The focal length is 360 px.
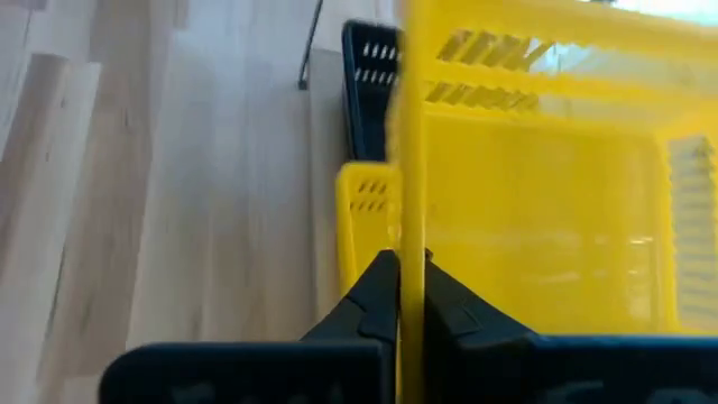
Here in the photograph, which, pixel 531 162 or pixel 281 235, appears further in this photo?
pixel 281 235

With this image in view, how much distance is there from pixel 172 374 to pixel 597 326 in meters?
0.22

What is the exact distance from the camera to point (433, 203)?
18.4cm

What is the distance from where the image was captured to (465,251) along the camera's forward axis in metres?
0.18

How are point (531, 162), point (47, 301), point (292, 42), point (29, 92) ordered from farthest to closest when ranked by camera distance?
point (292, 42), point (29, 92), point (47, 301), point (531, 162)

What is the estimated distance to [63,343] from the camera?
8.67 inches

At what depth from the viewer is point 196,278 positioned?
25.7cm

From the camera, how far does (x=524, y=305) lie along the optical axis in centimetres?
18.8

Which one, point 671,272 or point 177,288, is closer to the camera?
point 671,272

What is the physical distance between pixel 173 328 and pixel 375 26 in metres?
0.29

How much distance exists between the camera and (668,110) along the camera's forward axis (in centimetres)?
19.9

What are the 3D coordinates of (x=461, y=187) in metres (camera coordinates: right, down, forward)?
(0.050, -0.008, 0.188)

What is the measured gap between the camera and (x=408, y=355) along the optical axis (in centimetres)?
7.8

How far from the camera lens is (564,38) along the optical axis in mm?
145

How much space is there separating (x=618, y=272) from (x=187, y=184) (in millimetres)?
291

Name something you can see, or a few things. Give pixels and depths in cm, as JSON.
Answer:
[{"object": "yellow basket", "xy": [412, 240], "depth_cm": 8.4}]

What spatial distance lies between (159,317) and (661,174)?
0.33 metres

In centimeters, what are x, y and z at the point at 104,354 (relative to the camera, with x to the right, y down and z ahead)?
(-16.3, 9.4, 22.5)
